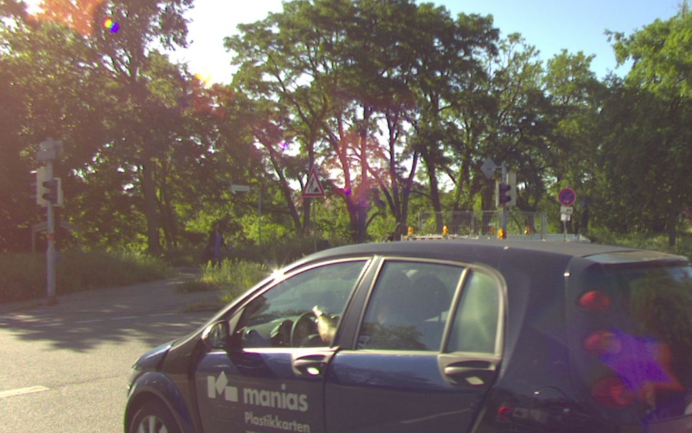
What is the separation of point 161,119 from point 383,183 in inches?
807

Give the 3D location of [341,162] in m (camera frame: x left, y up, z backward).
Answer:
(0.13, 3.22, -41.67)

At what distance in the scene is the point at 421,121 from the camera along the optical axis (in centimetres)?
4774

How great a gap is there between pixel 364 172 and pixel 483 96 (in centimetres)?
865

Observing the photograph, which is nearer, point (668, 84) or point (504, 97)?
point (668, 84)

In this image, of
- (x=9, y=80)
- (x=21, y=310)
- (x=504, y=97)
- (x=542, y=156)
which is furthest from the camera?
(x=504, y=97)

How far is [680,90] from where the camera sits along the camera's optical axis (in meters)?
26.2

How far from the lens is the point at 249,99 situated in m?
44.6

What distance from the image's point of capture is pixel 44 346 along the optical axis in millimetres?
9779

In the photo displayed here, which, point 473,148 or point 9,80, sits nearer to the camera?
point 9,80

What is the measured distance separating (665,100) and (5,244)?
42.2 meters

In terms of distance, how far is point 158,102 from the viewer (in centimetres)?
2883

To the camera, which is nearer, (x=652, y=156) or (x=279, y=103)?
(x=652, y=156)

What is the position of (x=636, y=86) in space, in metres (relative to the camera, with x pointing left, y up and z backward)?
(-13.06, 5.71, -29.31)

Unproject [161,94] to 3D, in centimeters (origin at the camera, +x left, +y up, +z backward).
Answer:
(862, 562, -3317)

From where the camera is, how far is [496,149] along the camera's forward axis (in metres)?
38.8

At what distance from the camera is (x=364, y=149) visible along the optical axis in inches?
1541

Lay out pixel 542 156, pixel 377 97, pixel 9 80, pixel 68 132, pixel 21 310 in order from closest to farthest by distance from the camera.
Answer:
pixel 21 310 < pixel 9 80 < pixel 68 132 < pixel 377 97 < pixel 542 156

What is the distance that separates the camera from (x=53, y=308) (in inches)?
621

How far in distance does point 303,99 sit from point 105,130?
13.8 metres

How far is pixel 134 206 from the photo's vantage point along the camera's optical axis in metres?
40.8

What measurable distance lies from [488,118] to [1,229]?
32.9 meters

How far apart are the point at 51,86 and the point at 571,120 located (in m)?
31.0
